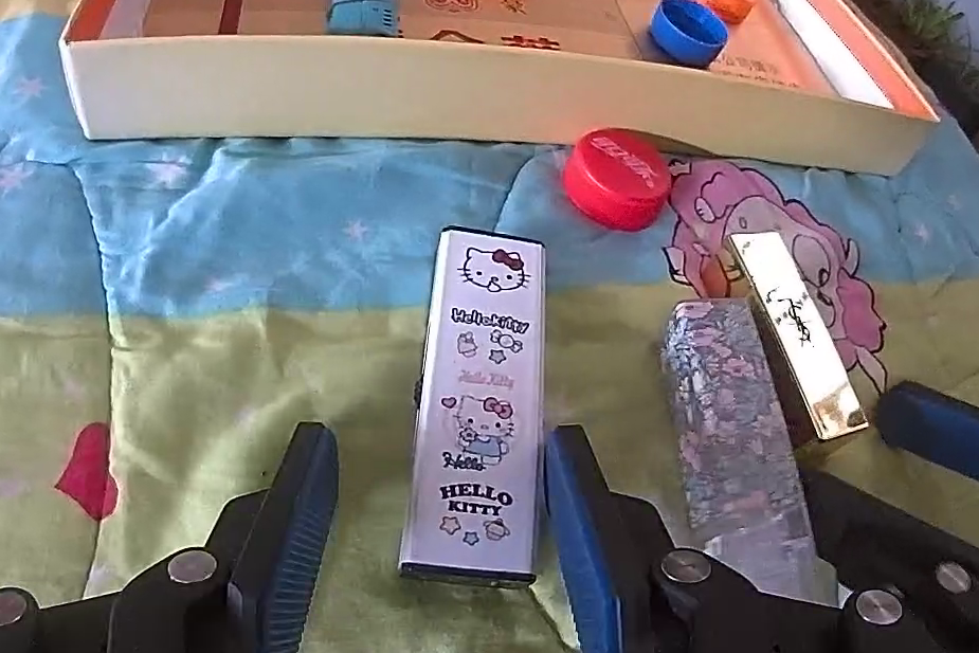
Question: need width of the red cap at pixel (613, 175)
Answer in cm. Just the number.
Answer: 2.9

